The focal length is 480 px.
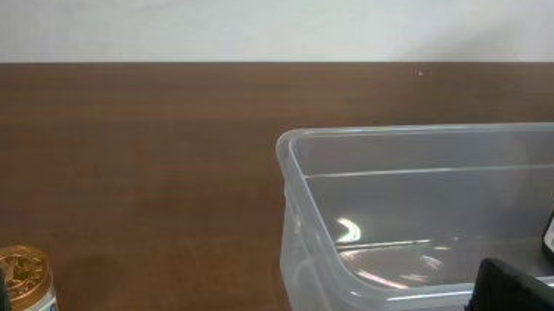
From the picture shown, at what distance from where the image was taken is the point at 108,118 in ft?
1.566

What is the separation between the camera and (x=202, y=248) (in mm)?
346

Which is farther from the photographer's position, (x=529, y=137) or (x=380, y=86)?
(x=380, y=86)

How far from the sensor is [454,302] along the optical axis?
8.05 inches

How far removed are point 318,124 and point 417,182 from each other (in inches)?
7.59

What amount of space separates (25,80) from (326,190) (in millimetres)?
396

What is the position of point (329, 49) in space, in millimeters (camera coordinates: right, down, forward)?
(71, -147, 655)

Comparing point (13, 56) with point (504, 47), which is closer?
point (13, 56)

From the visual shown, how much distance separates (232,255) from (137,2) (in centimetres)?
36.0

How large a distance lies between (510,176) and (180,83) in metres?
0.363

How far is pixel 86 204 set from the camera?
1.205ft

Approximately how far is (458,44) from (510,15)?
0.278 ft

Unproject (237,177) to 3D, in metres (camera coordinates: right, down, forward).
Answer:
(-0.035, 0.018, 0.419)

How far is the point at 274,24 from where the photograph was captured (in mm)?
615

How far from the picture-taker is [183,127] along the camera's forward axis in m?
0.477

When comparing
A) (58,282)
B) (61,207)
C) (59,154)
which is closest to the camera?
(58,282)

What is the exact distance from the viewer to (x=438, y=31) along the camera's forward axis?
2.239 feet

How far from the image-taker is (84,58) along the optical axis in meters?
0.577

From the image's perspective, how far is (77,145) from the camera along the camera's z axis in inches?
16.99

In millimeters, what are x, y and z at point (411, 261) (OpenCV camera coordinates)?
(96, 75, 357)

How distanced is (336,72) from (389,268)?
13.52 inches

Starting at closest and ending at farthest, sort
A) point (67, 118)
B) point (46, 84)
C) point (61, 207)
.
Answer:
point (61, 207) < point (67, 118) < point (46, 84)

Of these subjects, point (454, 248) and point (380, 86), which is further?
point (380, 86)
